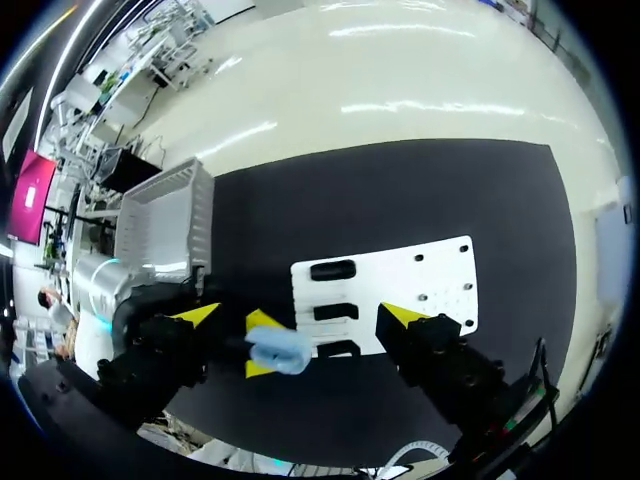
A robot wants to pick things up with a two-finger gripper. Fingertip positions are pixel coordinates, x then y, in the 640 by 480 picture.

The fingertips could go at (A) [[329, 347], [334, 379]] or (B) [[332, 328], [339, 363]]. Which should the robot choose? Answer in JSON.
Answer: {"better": "B", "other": "finger_hits_object"}

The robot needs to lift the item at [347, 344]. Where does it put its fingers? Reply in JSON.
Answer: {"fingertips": [[339, 334], [341, 357]]}

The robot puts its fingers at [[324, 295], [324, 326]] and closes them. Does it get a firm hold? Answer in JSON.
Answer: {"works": true}

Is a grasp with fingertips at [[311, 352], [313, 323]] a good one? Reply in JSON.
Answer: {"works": false, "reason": "misses"}

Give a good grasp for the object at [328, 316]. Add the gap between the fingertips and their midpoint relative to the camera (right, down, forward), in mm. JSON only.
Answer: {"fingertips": [[336, 296], [338, 323]], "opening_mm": 42, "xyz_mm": [43, 113, 295]}

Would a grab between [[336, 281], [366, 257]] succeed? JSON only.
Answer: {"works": false, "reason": "slips"}

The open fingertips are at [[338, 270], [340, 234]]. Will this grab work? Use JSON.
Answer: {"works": false, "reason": "finger_hits_object"}

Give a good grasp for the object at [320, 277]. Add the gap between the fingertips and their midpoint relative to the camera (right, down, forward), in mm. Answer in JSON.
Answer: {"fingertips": [[333, 255], [335, 286]], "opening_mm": 47, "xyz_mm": [40, 56, 312]}

